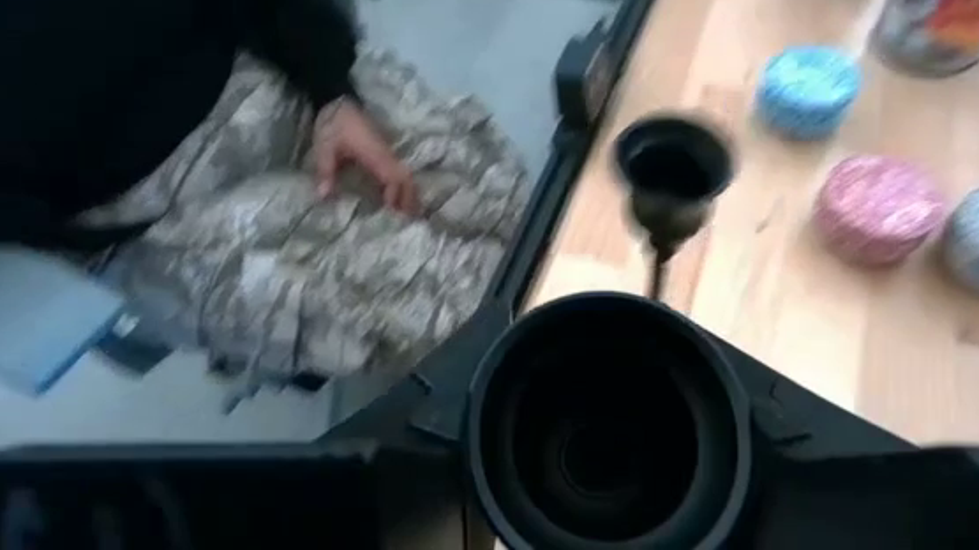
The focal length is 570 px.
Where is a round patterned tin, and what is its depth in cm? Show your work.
Location: (879, 203)
Endpoints: (832, 250), (914, 168)
Apparent size = √((914 − 832)² + (250 − 168)²) = 116 px
Physical size ≈ 6.8 cm
Distance from the camera = focal length × physical size ÷ apparent size = 570 × 6.8 ÷ 116 = 33.4 cm
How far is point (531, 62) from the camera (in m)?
1.72
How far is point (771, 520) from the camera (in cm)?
6.0
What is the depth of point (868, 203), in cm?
32.8
